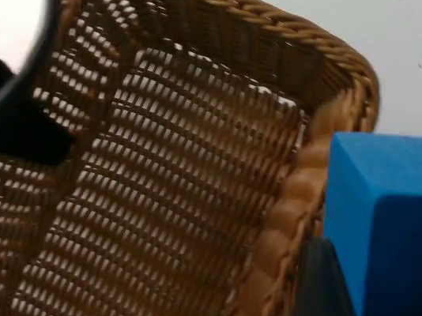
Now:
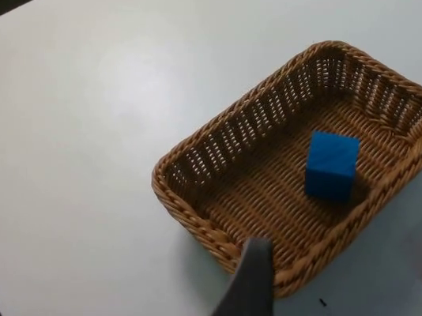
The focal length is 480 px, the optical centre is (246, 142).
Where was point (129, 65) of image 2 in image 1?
out of view
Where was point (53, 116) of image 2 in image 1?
out of view
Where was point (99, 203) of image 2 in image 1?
out of view
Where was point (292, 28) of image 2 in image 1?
out of view
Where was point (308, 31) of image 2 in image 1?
out of view
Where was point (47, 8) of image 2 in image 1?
out of view
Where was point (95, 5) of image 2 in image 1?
out of view
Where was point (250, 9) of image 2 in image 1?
out of view
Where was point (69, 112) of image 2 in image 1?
out of view
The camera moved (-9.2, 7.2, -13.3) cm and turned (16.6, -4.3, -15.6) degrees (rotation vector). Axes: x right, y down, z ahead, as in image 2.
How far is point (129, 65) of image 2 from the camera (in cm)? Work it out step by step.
Match in image 1: out of view, so can't triangulate
Estimated depth ≈ 68.7 cm
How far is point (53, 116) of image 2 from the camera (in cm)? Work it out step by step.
Match in image 1: out of view, so can't triangulate
Estimated depth ≈ 63.5 cm
